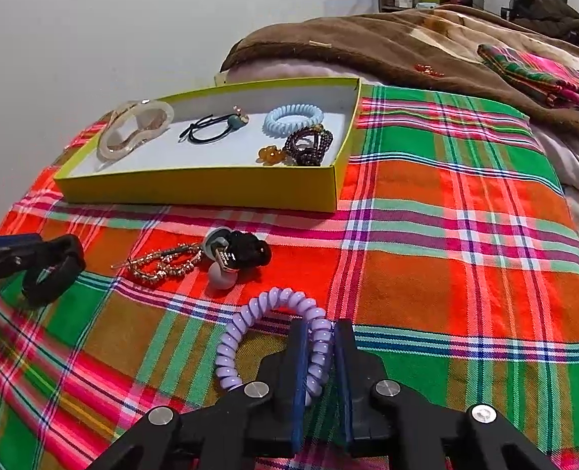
### What's the straight distance from the gold clip @ (163, 262) over to the grey ball @ (222, 276) (m)?
0.050 metres.

### Is the bright plaid cloth @ (421, 224) farther from the camera than the brown blanket @ (370, 43), or is it the other way around?
The brown blanket.

### What's the camera depth reading for point (437, 69) (m)?
0.443 metres.

### what depth is the gold clip @ (163, 262) at
Give it in m.
0.177 metres.

### Which lies at a shorter distance from the camera: the yellow tray @ (199, 187) or point (154, 379)?
Point (154, 379).

### Using depth, how far is the brown blanket @ (370, 43) from the bright plaid cloth @ (421, 224) (m)?
0.455 metres.

### Taking depth into account, what's the distance between the yellow tray @ (199, 187) and point (207, 68) (m)?
1.150 metres.

